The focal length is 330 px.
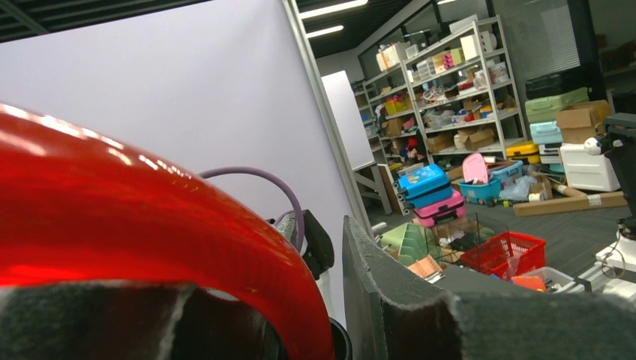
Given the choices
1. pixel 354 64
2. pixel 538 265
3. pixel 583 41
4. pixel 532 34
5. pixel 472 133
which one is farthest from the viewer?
pixel 354 64

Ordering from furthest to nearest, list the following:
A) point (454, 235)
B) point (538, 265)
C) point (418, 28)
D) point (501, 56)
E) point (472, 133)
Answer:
point (418, 28) > point (472, 133) > point (501, 56) > point (454, 235) > point (538, 265)

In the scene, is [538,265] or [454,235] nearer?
[538,265]

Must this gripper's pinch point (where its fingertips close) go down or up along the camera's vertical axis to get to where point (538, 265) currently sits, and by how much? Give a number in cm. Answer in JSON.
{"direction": "down", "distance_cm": 50.3}

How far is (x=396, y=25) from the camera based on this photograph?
4863mm

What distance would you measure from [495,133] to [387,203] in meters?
1.680

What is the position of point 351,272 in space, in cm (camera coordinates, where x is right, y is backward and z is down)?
(0.9, -10.2, 2.8)

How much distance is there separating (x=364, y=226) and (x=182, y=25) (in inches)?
25.57

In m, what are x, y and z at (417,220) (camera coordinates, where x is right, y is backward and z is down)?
(0.858, -2.977, 0.340)

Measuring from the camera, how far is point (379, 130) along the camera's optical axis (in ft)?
18.571

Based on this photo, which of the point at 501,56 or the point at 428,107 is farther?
the point at 428,107

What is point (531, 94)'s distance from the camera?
3399 millimetres

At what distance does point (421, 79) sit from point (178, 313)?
499.8 centimetres

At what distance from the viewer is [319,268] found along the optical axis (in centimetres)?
52.8

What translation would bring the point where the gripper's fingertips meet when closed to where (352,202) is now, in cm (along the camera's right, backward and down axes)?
(7.5, -70.5, 3.4)

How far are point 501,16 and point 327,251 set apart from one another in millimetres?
4428

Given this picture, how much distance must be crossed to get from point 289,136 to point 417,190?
7.125ft

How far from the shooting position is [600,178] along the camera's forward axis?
8.959 ft

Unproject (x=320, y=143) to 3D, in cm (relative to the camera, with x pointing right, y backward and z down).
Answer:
(-0.8, -83.3, -10.1)

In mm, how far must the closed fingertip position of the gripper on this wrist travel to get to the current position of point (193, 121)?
675

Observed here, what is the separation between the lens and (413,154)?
209.03 inches

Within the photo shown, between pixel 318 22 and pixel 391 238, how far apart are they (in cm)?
335.8

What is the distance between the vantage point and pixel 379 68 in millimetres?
5332

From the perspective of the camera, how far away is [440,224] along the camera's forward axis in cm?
278.7

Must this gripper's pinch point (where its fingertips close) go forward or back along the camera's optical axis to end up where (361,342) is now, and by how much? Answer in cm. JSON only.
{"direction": "back", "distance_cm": 6.9}

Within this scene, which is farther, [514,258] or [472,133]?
[472,133]

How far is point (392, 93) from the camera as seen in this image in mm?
5375
